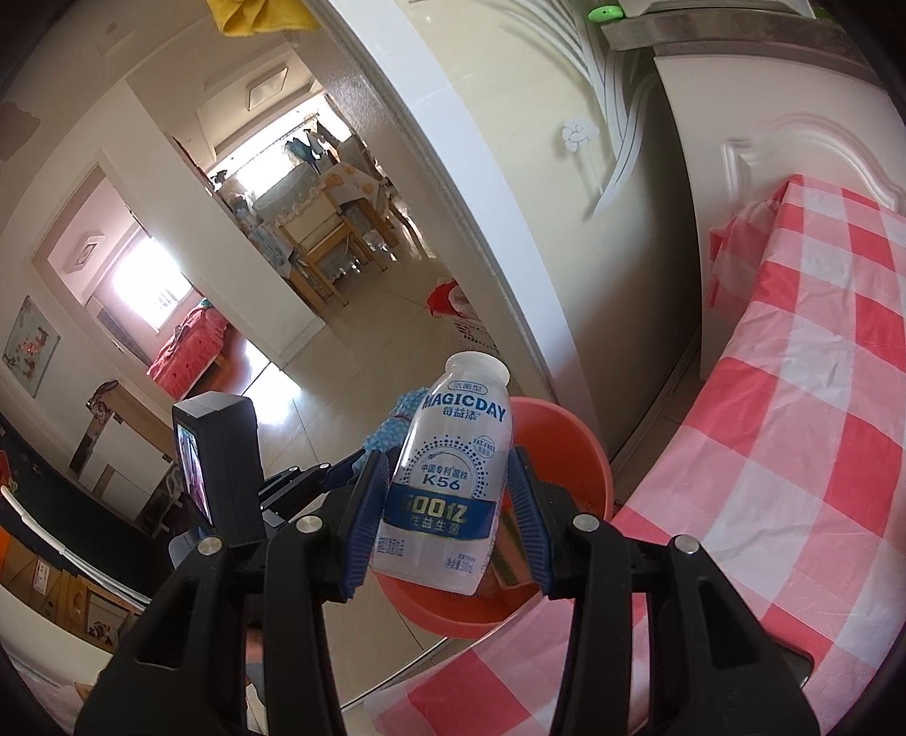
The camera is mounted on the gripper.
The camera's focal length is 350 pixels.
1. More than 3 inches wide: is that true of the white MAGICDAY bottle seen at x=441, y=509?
no
